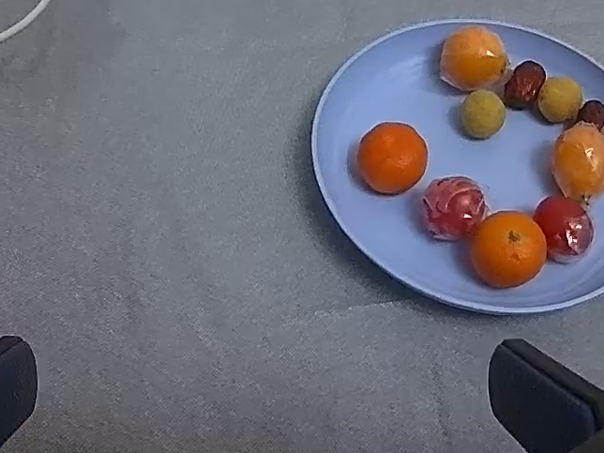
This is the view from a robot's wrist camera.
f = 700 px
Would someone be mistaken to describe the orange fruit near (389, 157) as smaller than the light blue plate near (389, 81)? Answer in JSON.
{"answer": "no"}
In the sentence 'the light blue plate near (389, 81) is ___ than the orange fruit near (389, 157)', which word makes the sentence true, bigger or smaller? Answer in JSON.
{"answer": "bigger"}
